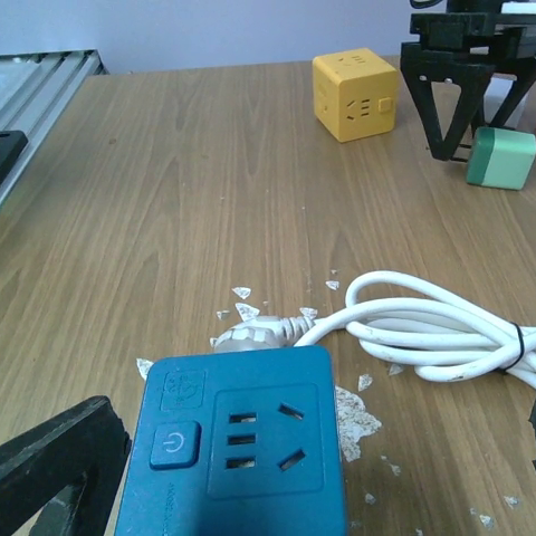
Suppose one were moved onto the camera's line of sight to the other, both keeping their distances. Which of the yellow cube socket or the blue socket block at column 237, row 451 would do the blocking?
The blue socket block.

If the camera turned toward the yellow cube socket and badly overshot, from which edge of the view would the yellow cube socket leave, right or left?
Left.

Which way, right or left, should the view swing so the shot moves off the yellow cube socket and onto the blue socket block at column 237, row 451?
Left.

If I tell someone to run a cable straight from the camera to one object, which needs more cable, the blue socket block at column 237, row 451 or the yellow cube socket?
The yellow cube socket.

